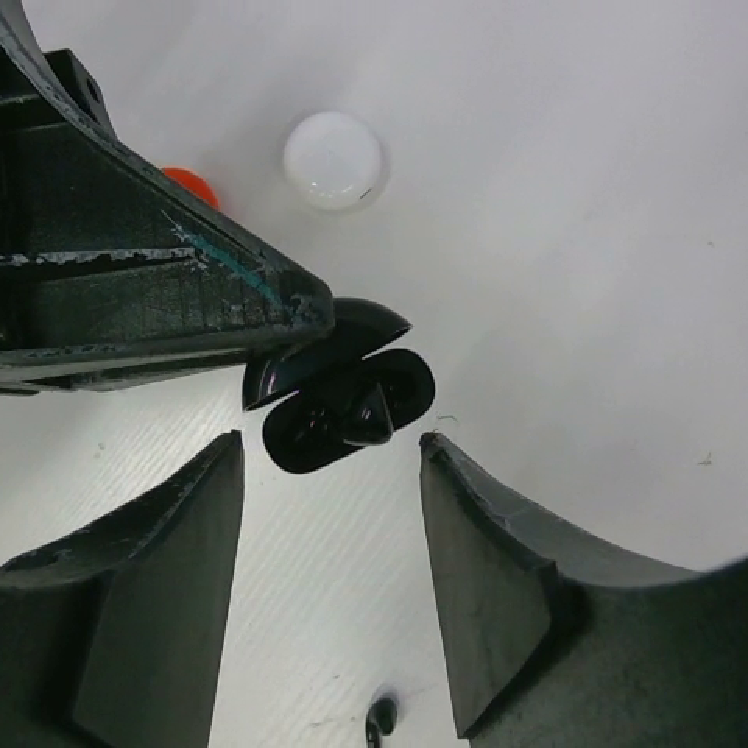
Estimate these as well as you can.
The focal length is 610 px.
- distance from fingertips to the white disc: 7.7 inches
